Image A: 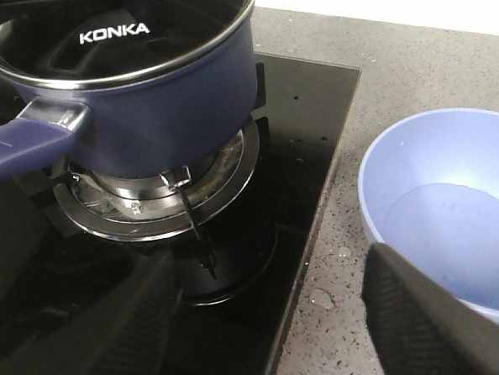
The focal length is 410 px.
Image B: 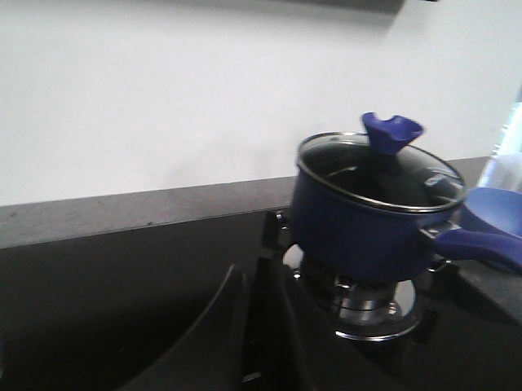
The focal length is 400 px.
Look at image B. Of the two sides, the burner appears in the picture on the right.
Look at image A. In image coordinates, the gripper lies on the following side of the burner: right.
